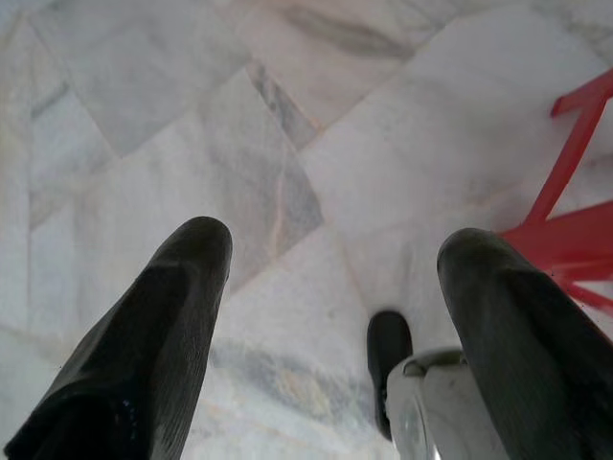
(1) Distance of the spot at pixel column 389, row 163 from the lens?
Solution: About 67.7 cm.
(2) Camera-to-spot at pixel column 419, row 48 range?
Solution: Somewhere near 70.3 cm.
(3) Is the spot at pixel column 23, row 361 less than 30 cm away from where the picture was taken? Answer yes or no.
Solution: no
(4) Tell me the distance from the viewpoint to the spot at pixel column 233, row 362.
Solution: Approximately 65.0 cm.
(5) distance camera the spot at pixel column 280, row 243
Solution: It's about 67.2 cm away.
